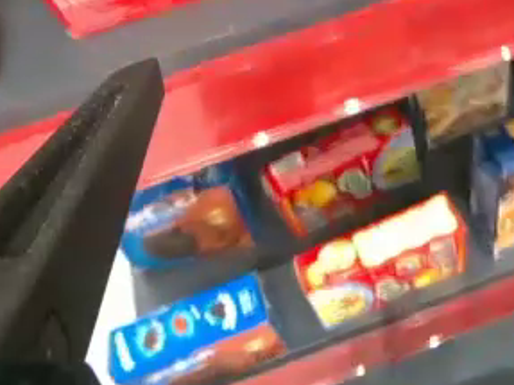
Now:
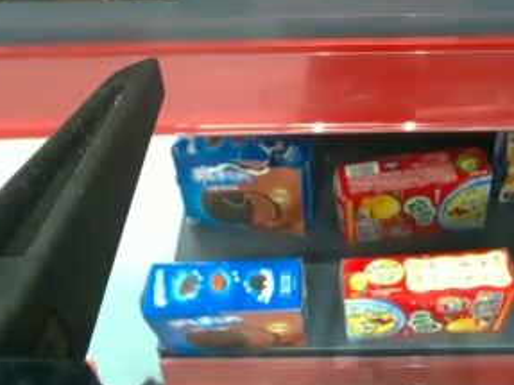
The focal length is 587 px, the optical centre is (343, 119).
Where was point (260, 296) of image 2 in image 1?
[225, 323]
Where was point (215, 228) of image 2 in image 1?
[166, 268]
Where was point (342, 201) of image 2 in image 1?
[278, 201]
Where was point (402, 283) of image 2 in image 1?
[356, 262]
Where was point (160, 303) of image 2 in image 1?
[129, 366]
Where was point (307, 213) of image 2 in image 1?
[249, 224]
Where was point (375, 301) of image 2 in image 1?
[337, 288]
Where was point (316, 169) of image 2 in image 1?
[242, 179]
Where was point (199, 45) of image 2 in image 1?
[36, 128]
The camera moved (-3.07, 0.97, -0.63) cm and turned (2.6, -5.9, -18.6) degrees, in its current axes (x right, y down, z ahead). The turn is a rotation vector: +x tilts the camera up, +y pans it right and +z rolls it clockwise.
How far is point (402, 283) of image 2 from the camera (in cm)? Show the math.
Same point in image 1: (356, 262)
Lens distortion: small
Corrected for the turn = (356, 262) rotated by (-2.6, 5.9, 18.6) degrees = (365, 297)
Parallax in x = 365 - 402 = -37 px
Pixels from centre = 365 - 343 = 22 px
Depth = (focal length · move right - pixels from centre · move ahead) / parallax = (587 · (-3.07) - 22 · (-0.63)) / (-37) = (-1802.09 - (-13.86)) / (-37) = -1788.23 / (-37) = 48.3 cm
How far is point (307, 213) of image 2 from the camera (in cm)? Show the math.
Same point in image 1: (249, 224)
Lens distortion: small
Corrected for the turn = (249, 224) rotated by (-2.6, 5.9, 18.6) degrees = (276, 224)
Parallax in x = 276 - 307 = -31 px
Pixels from centre = 276 - 343 = -67 px
Depth = (focal length · move right - pixels from centre · move ahead) / parallax = (587 · (-3.07) - (-67) · (-0.63)) / (-31) = (-1802.09 - 42.21) / (-31) = -1844.3 / (-31) = 59.5 cm
